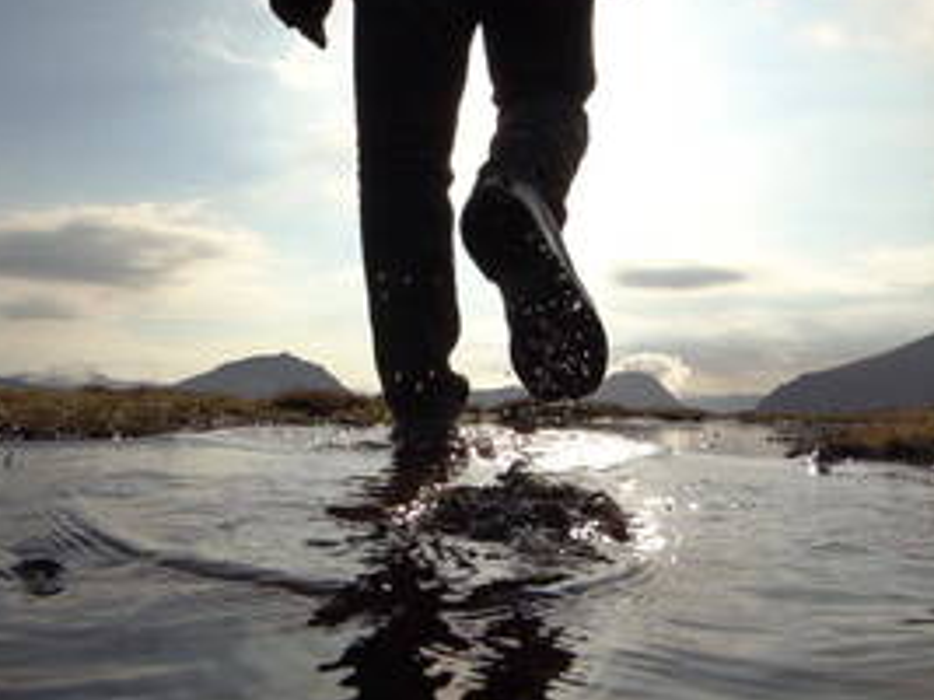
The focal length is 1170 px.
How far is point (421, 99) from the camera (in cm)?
149.1
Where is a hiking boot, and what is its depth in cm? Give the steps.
Position in the image: (536, 288)
Edges: (487, 176), (578, 393)
Apparent size = √((578 − 487)² + (393 − 176)²) = 235 px
Real size ≈ 28.0 cm
Depth = focal length × real size ÷ apparent size = 1170 × 28.0 ÷ 235 = 139.4 cm
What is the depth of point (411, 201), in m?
1.49
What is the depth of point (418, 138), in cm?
148.9
